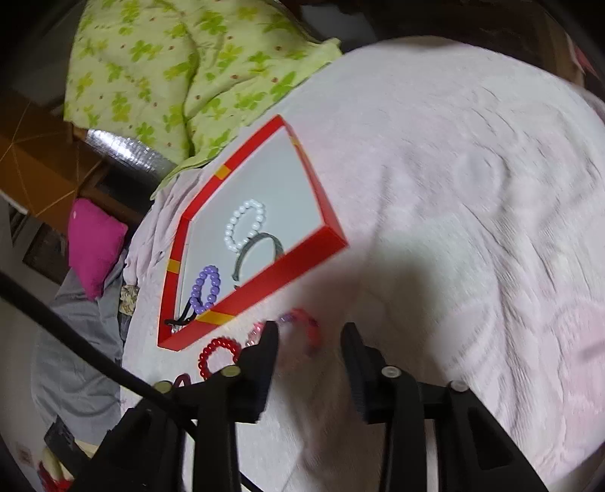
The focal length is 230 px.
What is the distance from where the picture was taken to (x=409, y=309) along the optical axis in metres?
0.119

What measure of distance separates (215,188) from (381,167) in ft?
0.992

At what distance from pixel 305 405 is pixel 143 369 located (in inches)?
16.33

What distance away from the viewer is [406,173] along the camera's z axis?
157 mm

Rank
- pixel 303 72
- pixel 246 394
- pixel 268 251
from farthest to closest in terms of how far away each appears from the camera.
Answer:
pixel 303 72, pixel 268 251, pixel 246 394

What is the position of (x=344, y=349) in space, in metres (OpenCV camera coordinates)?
(0.017, 0.038, 0.101)

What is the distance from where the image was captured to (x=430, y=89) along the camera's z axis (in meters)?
0.172

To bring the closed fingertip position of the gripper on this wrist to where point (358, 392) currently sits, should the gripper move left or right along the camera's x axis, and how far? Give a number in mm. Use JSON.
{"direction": "right", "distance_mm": 18}

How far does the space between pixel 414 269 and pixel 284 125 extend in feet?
0.983

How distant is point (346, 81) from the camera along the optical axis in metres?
0.295

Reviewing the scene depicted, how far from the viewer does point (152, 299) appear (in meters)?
0.422

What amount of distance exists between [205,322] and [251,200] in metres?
0.145

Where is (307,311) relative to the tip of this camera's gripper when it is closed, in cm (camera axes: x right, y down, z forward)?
(-0.1, -0.5, 3.3)

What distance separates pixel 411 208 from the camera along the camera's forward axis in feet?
0.468

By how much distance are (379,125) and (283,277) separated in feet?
0.591

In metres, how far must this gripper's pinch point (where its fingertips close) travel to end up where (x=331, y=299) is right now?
0.033

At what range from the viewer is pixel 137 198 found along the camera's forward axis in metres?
0.870

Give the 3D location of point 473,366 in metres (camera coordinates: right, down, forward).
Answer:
(0.083, 0.049, 0.085)

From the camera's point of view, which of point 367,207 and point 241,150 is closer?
point 367,207

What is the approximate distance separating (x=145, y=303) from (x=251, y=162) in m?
0.462

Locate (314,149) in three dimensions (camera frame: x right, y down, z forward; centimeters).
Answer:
(1.0, -13.7, 24.8)

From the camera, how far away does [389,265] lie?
0.137 m

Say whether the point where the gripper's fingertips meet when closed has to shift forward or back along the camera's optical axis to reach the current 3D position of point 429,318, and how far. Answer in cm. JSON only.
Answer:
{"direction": "back", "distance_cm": 2.0}

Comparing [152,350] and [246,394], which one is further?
[152,350]

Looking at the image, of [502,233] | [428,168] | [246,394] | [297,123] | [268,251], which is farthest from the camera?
[297,123]

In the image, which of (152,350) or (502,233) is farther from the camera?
(152,350)

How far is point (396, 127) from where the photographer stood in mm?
183
